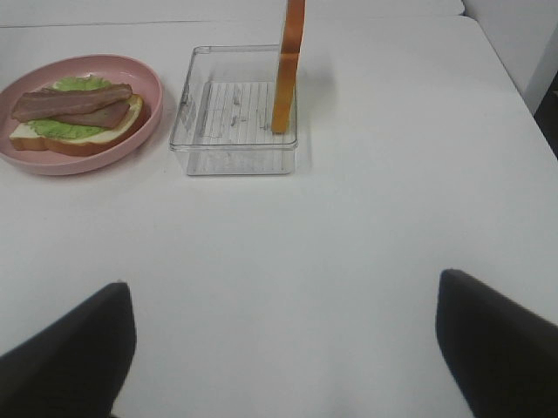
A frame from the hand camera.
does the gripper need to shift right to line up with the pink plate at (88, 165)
nope

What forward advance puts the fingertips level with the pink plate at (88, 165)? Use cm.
35.2 centimetres

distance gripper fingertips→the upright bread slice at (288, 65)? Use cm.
36.5 centimetres

